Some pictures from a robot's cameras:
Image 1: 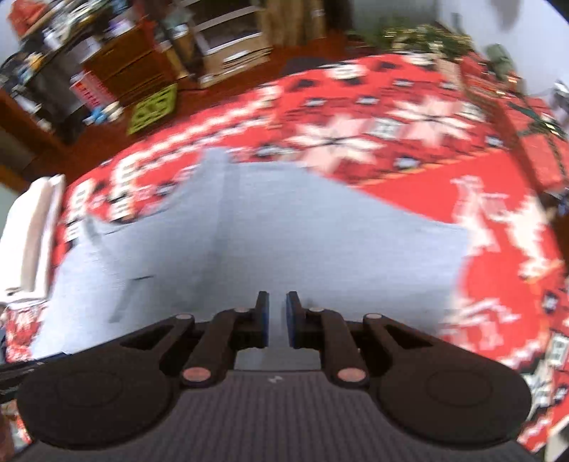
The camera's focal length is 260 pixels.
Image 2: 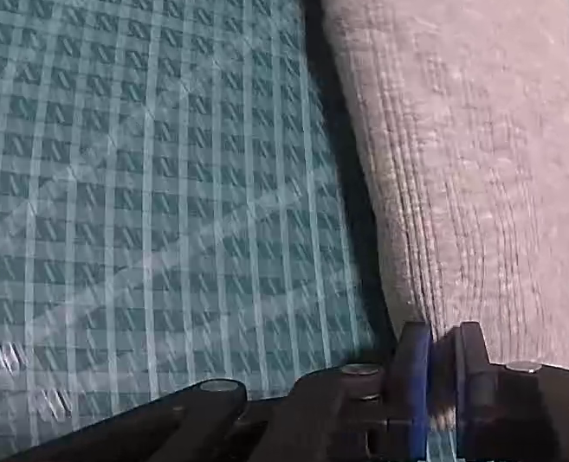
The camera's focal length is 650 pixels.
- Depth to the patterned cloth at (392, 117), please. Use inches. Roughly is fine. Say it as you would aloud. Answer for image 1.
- Eleven inches.
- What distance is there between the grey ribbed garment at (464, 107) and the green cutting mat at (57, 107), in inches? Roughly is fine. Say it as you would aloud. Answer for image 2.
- Five inches.
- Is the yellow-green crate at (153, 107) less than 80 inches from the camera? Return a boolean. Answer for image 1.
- True
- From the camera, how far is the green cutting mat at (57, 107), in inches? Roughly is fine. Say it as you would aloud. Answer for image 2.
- Six inches.
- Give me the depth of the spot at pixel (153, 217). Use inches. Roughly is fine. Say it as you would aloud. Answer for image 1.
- Twelve inches.
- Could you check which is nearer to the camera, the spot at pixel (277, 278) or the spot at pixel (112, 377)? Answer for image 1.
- The spot at pixel (112, 377).
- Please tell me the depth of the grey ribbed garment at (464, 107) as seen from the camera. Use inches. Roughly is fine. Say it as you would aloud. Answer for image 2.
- Eight inches.
